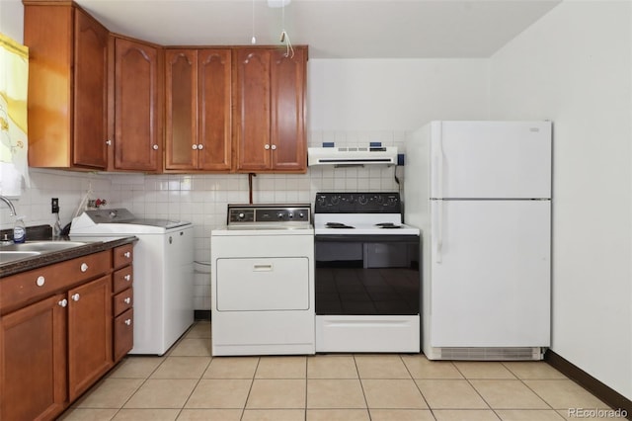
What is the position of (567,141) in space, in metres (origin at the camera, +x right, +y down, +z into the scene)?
(1.59, -0.43, 2.34)

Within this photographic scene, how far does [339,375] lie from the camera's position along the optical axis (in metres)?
2.36

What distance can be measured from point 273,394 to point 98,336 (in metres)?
1.05

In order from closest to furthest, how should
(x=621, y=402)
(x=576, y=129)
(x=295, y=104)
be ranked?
(x=621, y=402), (x=576, y=129), (x=295, y=104)

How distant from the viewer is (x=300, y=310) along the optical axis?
8.64ft

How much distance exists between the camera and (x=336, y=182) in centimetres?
329

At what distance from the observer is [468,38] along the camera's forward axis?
285 centimetres

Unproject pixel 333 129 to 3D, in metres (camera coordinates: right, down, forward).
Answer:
(0.15, -0.72, 3.30)

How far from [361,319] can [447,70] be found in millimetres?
2286

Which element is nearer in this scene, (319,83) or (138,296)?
(138,296)

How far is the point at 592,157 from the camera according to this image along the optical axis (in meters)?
2.12

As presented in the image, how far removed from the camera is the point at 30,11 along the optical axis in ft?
7.55

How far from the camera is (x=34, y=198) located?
2.39 meters

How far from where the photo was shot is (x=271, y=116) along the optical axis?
2.95 metres

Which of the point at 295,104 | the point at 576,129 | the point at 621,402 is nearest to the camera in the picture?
the point at 621,402

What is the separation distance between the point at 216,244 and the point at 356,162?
1.25 meters

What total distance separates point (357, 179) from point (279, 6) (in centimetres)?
152

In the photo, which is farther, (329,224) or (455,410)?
(329,224)

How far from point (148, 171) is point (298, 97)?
132cm

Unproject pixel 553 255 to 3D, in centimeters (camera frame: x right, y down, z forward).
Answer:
(158, 30, 247)

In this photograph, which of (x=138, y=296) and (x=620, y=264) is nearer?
(x=620, y=264)

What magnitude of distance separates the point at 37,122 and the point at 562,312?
3531 millimetres

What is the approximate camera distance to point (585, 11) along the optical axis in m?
2.16
